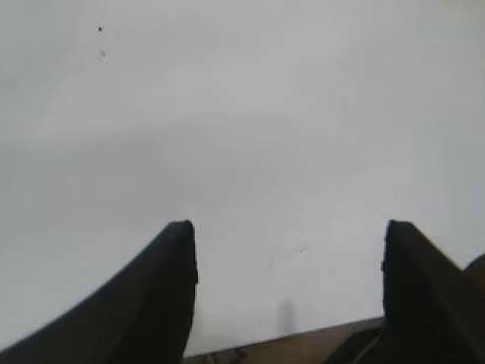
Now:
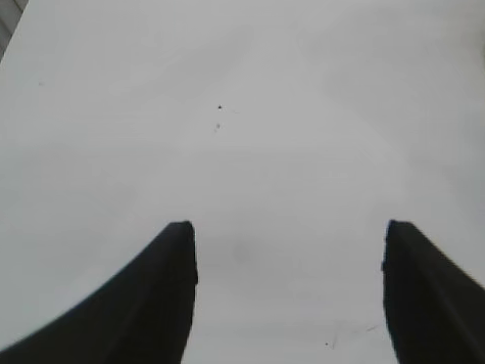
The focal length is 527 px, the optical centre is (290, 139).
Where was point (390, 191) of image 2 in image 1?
[307, 98]
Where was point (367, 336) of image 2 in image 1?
[301, 258]
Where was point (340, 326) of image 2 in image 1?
[272, 253]
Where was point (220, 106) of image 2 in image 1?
[99, 29]
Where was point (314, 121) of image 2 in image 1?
[214, 27]
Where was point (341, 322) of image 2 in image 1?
[273, 248]
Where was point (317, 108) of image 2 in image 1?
[215, 12]
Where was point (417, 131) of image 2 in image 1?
[328, 23]
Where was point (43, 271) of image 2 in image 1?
out of view
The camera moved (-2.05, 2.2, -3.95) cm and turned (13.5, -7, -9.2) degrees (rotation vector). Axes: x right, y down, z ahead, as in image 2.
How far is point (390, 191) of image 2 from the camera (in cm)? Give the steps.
Match in image 1: (307, 98)
Lens distortion: small
Corrected for the turn = (307, 98) rotated by (-13.5, 7, 9.2) degrees = (369, 231)
Parallax in y = 231 - 191 = 40 px
Pixels from centre = 231 - 139 = 92 px
Depth = (focal length * move down - pixels from centre * move ahead) / parallax = (527 * 2.2 - 92 * (-3.95)) / 40 = (1159.4 - (-363.4)) / 40 = 1522.8 / 40 = 38.1 cm
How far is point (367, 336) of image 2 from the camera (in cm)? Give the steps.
Match in image 1: (301, 258)
Lens distortion: small
Corrected for the turn = (301, 258) rotated by (-13.5, 7, 9.2) degrees = (338, 406)
Parallax in y = 406 - 336 = 70 px
Pixels from centre = 406 - 139 = 267 px
Depth = (focal length * move down - pixels from centre * move ahead) / parallax = (527 * 2.2 - 267 * (-3.95)) / 70 = (1159.4 - (-1054.65)) / 70 = 2214.05 / 70 = 31.6 cm
